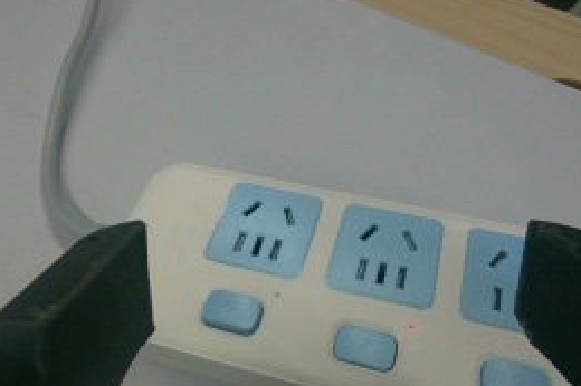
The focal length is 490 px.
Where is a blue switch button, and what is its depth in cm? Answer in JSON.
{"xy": [367, 346], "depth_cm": 14.2}
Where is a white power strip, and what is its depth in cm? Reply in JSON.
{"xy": [334, 295], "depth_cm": 15.2}
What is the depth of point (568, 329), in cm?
8.2
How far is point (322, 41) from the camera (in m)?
0.275
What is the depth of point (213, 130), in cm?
23.9
